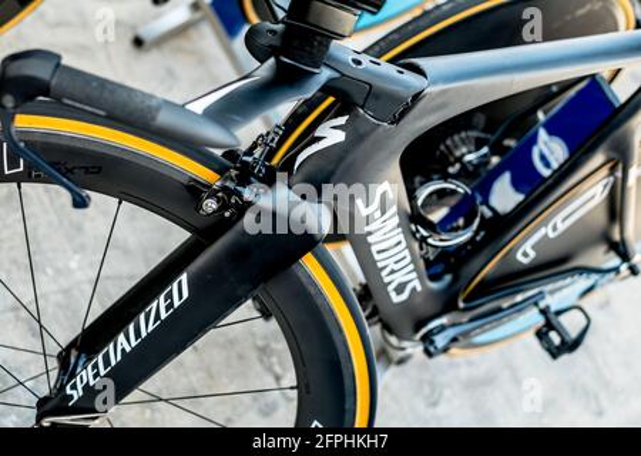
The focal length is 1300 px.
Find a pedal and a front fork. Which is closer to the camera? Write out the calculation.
Pedal: pixel (561, 332), depth ≈ 163.4 cm
Front fork: pixel (177, 307), depth ≈ 129.0 cm
Comparison: 129.0 < 163.4
Answer: front fork
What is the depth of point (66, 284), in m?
1.737
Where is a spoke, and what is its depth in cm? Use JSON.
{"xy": [34, 285], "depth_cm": 160.4}
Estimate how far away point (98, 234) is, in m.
1.785
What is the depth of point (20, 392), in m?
1.544
